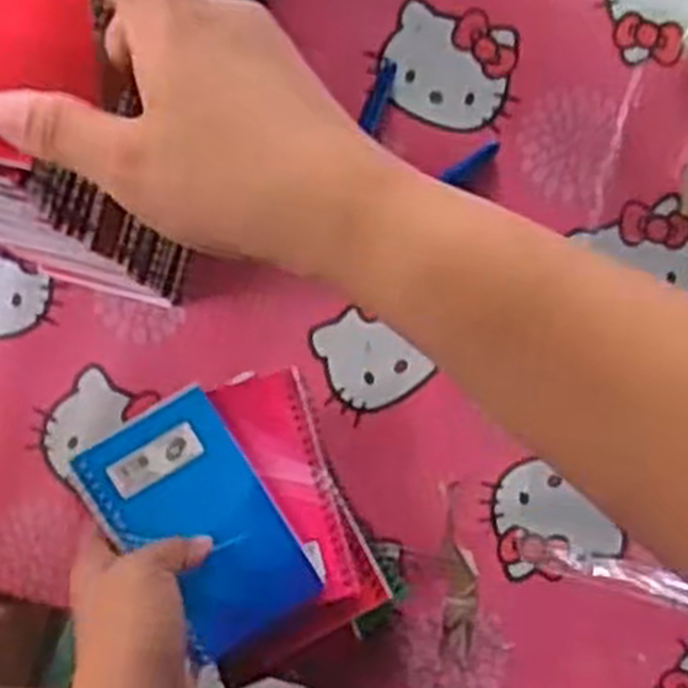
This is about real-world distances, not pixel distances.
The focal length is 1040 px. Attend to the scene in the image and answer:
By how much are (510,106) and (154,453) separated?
29.7 centimetres

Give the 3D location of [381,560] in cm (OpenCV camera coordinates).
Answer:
(2.2, 12.8, 60.6)

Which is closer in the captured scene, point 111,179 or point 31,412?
point 111,179

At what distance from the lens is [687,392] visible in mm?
286

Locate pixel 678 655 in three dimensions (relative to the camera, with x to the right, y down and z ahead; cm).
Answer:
(20.0, 18.6, 60.1)

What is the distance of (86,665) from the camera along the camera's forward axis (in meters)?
0.483

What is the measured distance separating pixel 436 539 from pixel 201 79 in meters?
0.369

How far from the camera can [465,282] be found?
0.300 m

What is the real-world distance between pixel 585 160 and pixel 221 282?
231 millimetres

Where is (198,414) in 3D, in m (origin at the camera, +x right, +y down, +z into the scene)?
(-0.079, 0.040, 0.577)

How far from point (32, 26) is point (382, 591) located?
35.1 cm

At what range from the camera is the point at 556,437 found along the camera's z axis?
1.003 feet

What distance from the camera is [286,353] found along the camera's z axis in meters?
0.630

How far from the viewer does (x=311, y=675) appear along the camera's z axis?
60.0 cm

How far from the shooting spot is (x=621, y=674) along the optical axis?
0.604m

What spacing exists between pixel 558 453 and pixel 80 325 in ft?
1.319

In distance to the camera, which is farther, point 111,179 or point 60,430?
point 60,430

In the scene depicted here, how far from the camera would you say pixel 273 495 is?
1.877 ft

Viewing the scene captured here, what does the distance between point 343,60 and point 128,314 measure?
20.0cm

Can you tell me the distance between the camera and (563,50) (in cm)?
63.9
